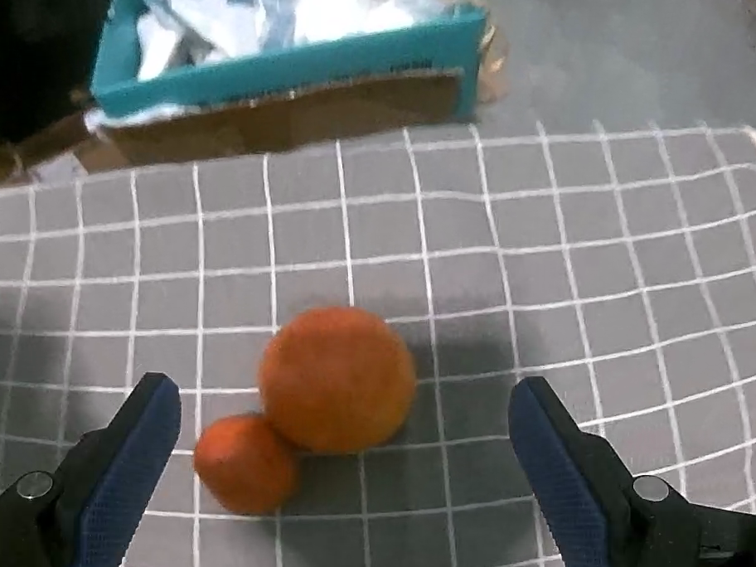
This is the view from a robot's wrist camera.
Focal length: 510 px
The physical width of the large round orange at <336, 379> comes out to 65 millimetres.
